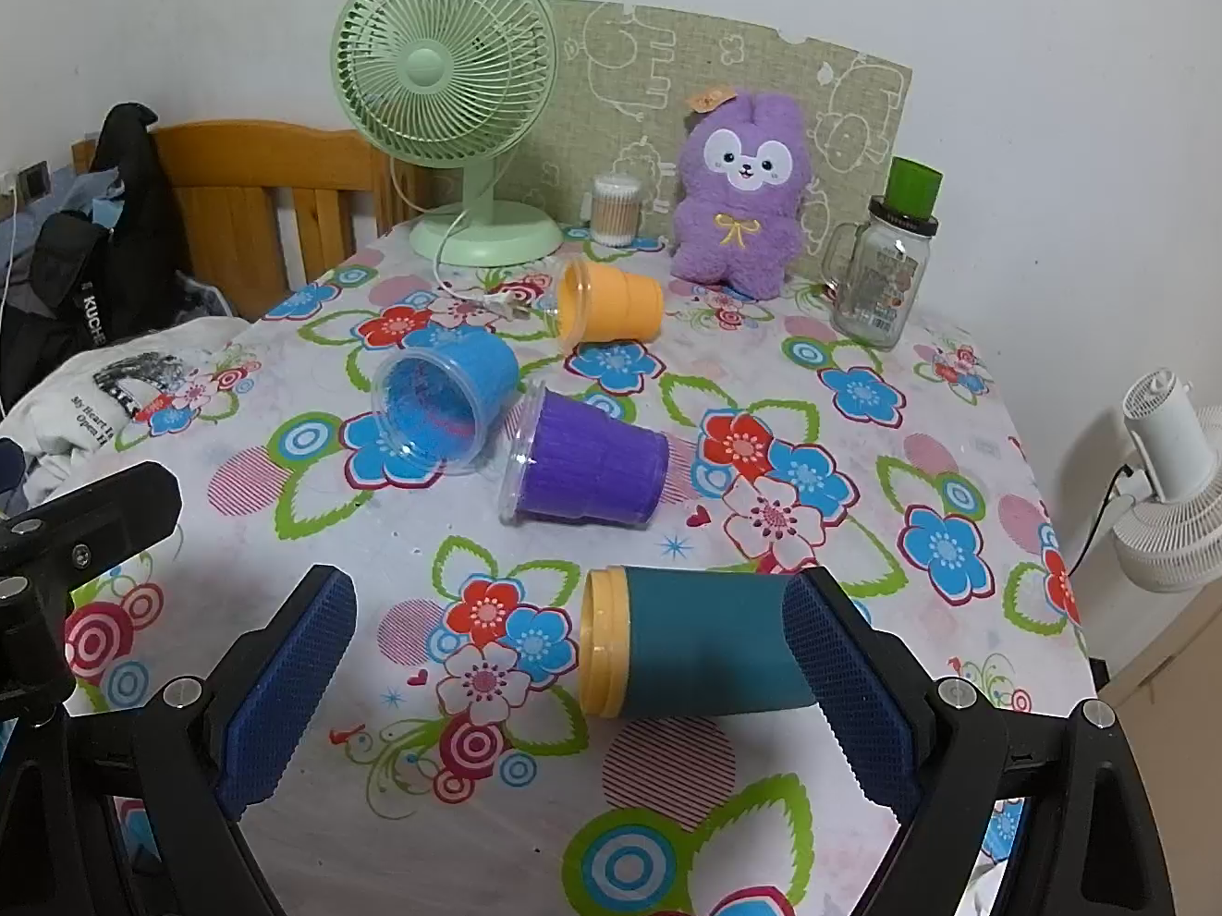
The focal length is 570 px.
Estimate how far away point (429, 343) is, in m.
0.456
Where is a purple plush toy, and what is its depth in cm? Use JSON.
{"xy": [744, 165], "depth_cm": 51.4}
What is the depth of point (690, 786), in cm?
20.4
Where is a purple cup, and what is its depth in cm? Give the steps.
Pixel: (580, 461)
Edges: (510, 450), (664, 477)
Span in the image = sqrt((664 - 510)**2 + (477 - 450)**2) = 156 px
Physical span ~ 8.0 cm
Depth = focal length * physical span / span in the image = 570 * 8.0 / 156 = 29.2 cm
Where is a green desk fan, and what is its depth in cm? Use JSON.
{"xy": [441, 48], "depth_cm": 40.3}
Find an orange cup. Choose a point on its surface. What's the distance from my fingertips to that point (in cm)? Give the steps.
Where the fingertips would meet: pixel (573, 573), depth ~ 12.9 cm
Orange cup: pixel (605, 302), depth ~ 42.4 cm
Ahead = object depth - fingertip depth = 42.4 - 12.9 = 29.5 cm
Right of the fingertips ~ 2.7 cm
Down from the fingertips ~ -12.3 cm
Straight-line distance = sqrt(ahead**2 + right**2 + down**2) = sqrt(29.5**2 + 2.7**2 + (-12.3)**2) = 32.1 cm
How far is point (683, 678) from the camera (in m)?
0.200
